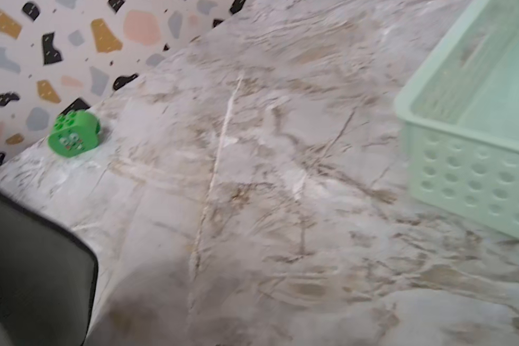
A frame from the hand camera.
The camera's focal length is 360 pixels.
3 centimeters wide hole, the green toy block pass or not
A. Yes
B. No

B.

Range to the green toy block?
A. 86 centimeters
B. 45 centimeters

B.

